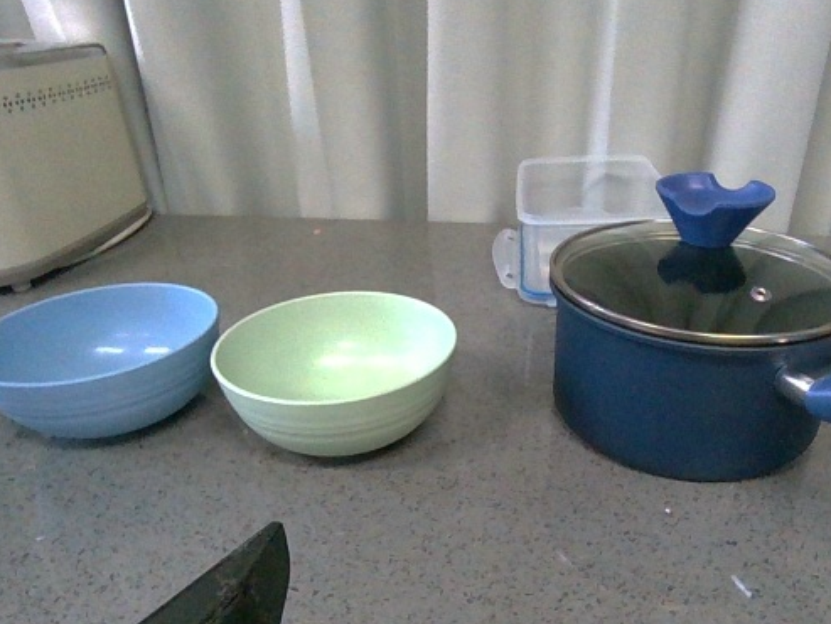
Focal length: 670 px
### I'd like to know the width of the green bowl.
Roughly 12.2 cm

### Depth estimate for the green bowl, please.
Roughly 42.4 cm

